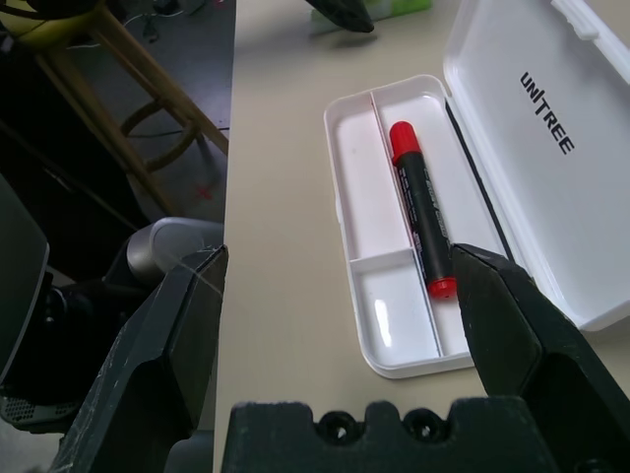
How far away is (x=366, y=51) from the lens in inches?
13.08

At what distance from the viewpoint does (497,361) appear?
9.1 cm

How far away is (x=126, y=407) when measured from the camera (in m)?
0.069

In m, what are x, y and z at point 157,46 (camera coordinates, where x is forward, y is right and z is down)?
(1.995, -0.786, -0.977)

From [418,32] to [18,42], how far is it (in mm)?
833

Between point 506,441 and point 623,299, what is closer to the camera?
point 506,441

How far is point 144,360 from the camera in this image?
0.074 meters

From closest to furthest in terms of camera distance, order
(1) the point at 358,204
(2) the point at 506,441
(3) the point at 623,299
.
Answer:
(2) the point at 506,441 → (3) the point at 623,299 → (1) the point at 358,204

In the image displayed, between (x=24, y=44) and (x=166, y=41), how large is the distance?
136.5 centimetres

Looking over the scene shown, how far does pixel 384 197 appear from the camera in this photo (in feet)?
0.817

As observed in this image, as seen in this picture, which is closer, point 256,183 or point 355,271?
point 355,271

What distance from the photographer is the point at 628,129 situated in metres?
0.136

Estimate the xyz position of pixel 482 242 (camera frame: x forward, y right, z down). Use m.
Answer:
(0.211, 0.095, 0.004)

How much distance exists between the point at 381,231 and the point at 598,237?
11.1 centimetres

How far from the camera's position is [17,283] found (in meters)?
0.250

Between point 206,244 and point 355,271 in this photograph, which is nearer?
point 355,271

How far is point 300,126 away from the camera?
310 mm

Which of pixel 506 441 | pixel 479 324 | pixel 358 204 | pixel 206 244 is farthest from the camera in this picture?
pixel 206 244

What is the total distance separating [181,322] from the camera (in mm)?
84

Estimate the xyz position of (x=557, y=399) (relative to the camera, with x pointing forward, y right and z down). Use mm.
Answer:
(76, 49, 32)

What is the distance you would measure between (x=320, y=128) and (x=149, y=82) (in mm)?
1024

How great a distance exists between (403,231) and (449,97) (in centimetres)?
11.3

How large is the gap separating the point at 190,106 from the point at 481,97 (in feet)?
3.342
